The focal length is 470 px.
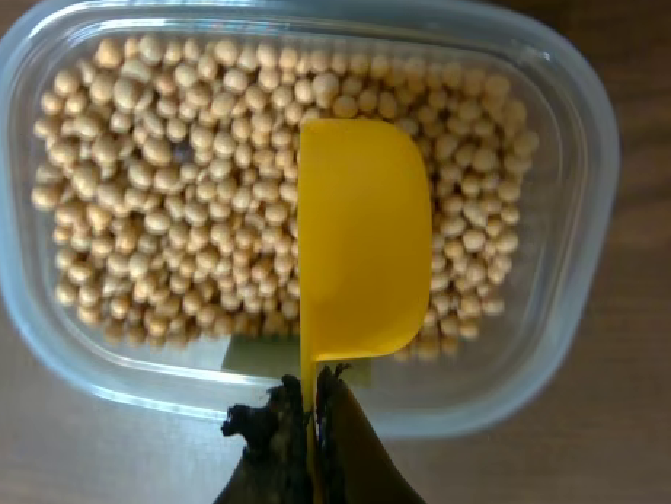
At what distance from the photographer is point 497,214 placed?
14.3 cm

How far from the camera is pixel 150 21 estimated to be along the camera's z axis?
0.12 m

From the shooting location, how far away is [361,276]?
0.10 m

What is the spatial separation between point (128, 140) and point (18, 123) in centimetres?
2.8

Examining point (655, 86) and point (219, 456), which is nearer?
point (655, 86)

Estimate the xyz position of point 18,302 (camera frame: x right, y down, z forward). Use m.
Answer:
(-0.092, 0.015, 0.129)

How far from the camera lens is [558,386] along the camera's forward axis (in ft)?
0.73

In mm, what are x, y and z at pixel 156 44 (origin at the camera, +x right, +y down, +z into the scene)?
(-48, -56, 123)

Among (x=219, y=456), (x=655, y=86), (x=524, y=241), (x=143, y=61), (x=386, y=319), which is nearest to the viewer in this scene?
(x=386, y=319)

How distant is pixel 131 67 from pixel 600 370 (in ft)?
0.73

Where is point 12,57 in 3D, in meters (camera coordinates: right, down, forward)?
(-0.080, -0.048, 0.110)

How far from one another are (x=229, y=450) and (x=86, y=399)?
0.08 metres

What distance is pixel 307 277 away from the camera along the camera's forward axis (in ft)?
0.32

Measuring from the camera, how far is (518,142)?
0.441 ft

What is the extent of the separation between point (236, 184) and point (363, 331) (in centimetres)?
6.5

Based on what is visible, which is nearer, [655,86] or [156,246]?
[156,246]

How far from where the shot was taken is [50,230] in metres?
0.13

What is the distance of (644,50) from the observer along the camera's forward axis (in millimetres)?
176

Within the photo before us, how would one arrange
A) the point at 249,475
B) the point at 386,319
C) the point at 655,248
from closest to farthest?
the point at 249,475, the point at 386,319, the point at 655,248

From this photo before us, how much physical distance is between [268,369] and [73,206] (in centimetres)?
7.7

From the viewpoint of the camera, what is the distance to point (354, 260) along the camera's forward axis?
10.2 centimetres

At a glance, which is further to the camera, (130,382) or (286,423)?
(130,382)

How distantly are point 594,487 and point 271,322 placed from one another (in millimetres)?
196
